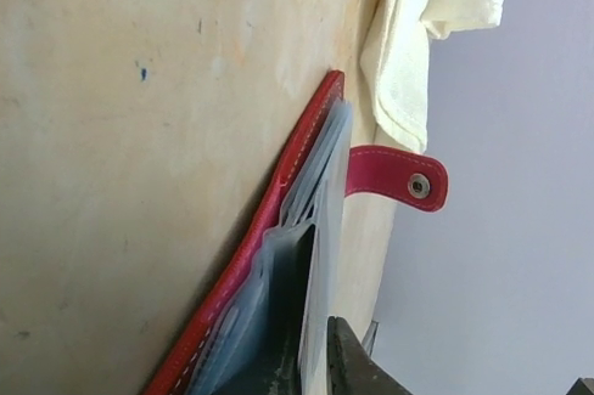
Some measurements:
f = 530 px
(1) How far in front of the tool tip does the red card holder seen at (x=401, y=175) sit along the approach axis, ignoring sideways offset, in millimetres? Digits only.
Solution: 59
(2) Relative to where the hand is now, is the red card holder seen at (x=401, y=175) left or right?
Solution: right
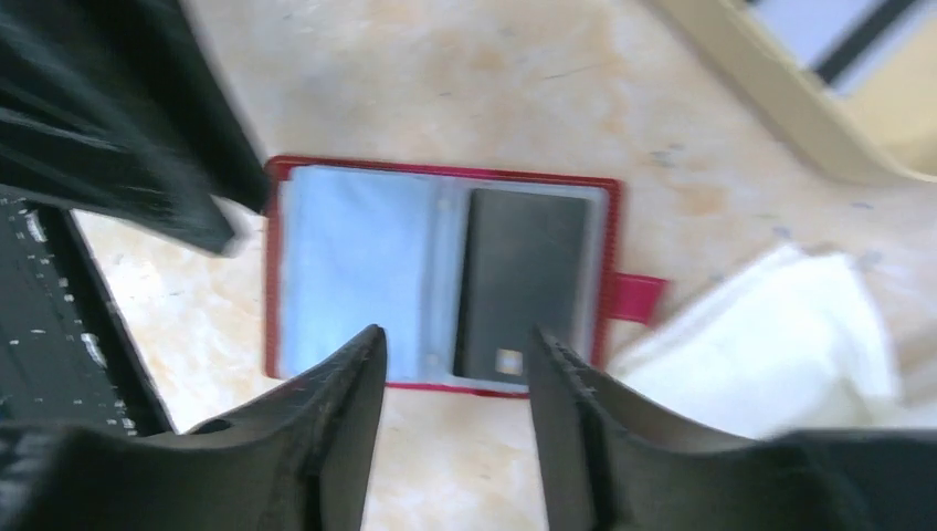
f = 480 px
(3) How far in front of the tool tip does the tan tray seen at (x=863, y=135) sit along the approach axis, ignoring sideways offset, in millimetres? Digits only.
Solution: 58
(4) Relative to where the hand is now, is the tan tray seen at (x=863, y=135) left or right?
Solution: right
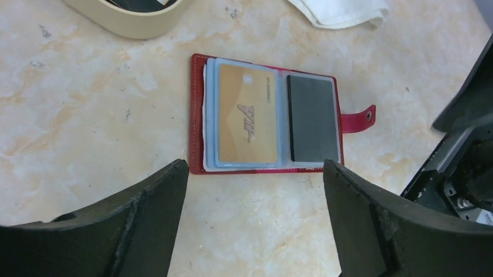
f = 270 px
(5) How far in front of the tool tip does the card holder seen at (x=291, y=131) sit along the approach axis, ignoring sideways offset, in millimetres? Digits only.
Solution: 84
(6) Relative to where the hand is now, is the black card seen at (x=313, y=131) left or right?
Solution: right
